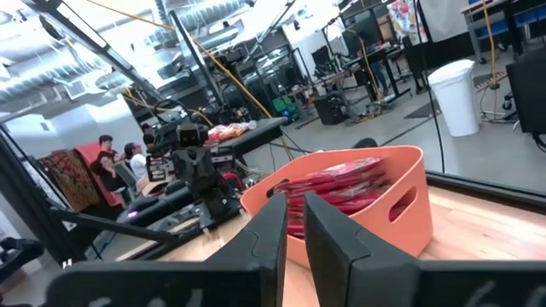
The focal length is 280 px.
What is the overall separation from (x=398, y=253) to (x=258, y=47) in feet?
17.616

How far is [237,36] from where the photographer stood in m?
4.869

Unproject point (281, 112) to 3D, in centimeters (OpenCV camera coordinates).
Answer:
(16.1, -80.0, 518.4)

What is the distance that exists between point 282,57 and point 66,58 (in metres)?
3.368

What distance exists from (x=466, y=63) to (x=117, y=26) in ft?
14.491

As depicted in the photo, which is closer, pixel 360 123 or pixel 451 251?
pixel 451 251

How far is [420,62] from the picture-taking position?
4462 mm

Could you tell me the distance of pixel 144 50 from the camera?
4414mm

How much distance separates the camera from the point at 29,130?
12.642 feet

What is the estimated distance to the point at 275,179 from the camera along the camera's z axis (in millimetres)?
534

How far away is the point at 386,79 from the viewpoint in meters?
4.319

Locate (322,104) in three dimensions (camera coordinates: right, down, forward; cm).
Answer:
(82.0, -82.0, 449.7)

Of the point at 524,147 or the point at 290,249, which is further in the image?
the point at 524,147

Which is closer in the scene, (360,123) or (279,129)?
(279,129)

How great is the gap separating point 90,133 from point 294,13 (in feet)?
12.923

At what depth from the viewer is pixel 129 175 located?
125.55 inches

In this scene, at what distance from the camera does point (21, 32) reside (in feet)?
11.474

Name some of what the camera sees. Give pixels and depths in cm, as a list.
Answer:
- basket [375, 214]: 29.1 cm
